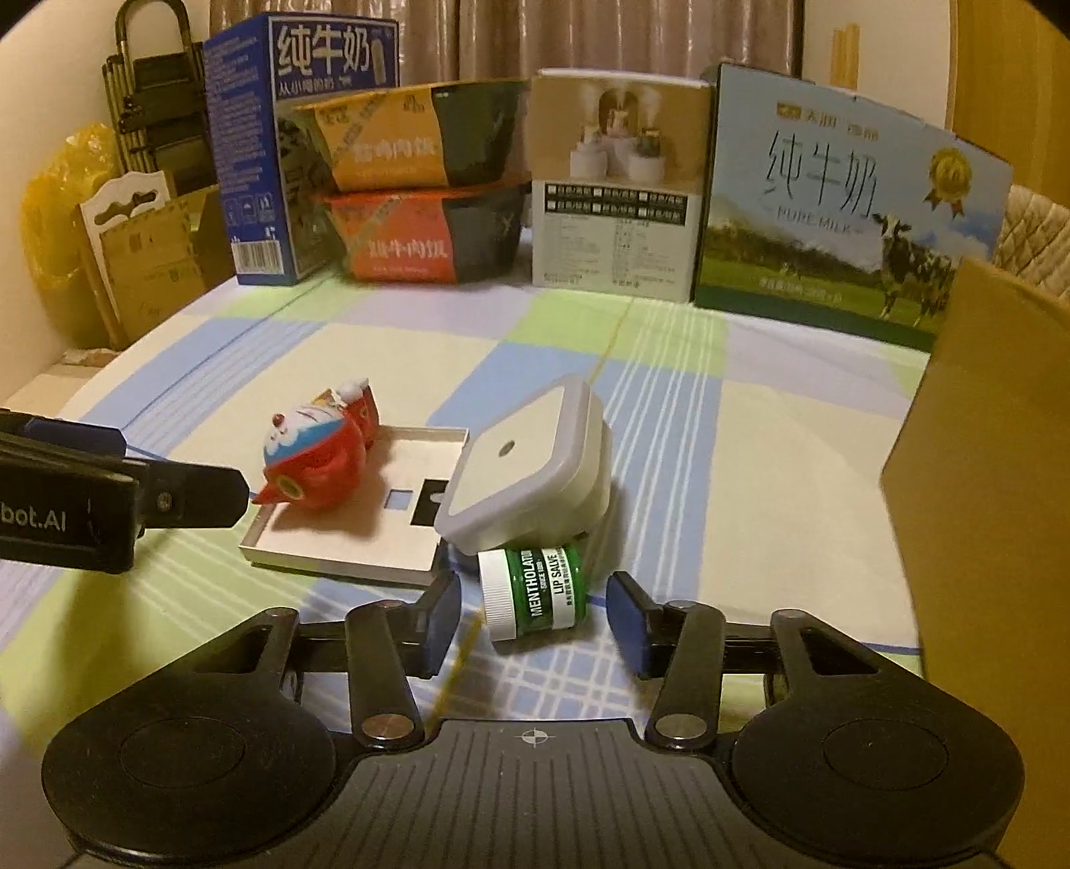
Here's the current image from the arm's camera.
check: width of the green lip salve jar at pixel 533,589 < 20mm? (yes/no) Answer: no
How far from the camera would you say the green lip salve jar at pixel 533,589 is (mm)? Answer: 154mm
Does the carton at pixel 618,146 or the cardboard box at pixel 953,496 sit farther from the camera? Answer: the carton
